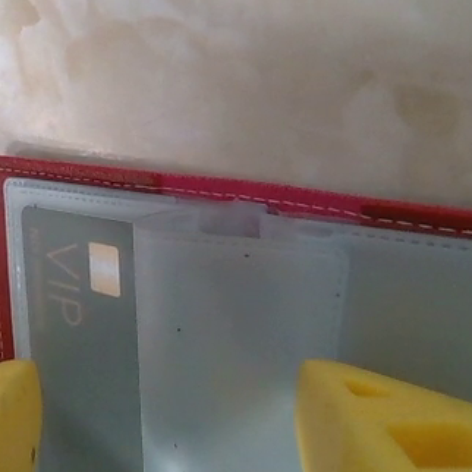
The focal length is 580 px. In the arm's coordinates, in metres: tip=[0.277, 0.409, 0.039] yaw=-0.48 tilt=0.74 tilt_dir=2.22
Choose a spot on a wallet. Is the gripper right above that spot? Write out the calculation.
Wallet: at (169, 299)
Going straight down, the gripper lands at: (216, 356)
Gap right in the image ≈ -0.011 m
Gap up in the image ≈ 0.008 m
Image right, in the arm's axes = (cos(yaw), sin(yaw)) = (cos(-0.48), sin(-0.48)) = (0.887, -0.462)
Image up, in the arm's axes = (-sin(yaw), cos(yaw)) = (0.462, 0.887)
Move = gap right × image right + gap up × image up = -0.011 × (0.887, -0.462) + 0.008 × (0.462, 0.887) = (-0.006, 0.012) m
New position = tip + move = (0.277, 0.409) + (-0.006, 0.012) = (0.271, 0.421) m
Distance to move = √((-0.006)² + 0.012²) = 0.013 m
Lined up (within 0.02 m)? 0.013 < 0.02, so yes
